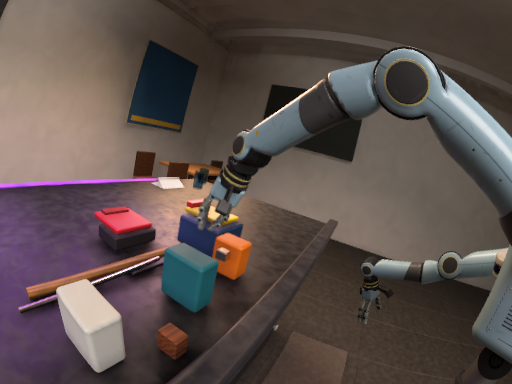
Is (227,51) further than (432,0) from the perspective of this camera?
Yes

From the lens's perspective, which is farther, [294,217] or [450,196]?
[450,196]

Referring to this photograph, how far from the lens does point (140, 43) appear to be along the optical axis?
9.422 feet

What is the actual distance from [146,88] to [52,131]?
160.8cm

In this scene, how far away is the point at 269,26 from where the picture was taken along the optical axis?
364.6 cm

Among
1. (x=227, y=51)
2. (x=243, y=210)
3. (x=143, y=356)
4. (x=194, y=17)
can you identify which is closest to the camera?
(x=143, y=356)

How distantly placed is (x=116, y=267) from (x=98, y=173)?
3.33 m

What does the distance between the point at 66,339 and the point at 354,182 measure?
4184mm

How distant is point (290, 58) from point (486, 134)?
4810mm

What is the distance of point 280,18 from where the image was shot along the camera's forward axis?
10.741ft

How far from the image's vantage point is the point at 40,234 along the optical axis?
460mm

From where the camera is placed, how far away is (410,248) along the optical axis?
11.478ft

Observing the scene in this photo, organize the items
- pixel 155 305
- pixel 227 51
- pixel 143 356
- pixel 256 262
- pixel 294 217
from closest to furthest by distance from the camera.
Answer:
pixel 143 356 → pixel 155 305 → pixel 256 262 → pixel 294 217 → pixel 227 51

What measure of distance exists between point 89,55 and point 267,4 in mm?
2698

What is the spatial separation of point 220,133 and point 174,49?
6.708 ft

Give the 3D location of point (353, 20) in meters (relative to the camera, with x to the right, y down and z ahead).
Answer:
(1.447, -2.545, 2.713)

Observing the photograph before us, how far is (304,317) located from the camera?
5.759 feet

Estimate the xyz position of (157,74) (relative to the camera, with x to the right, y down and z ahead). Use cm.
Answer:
(-159.0, -189.7, 332.4)

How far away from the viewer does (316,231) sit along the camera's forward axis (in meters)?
1.22

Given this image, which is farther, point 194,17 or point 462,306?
point 194,17

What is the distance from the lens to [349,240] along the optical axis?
156.65 inches

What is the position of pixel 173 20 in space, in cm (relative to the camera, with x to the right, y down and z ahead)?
(-140.4, -291.9, 318.1)

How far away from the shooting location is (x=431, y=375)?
3.534 ft
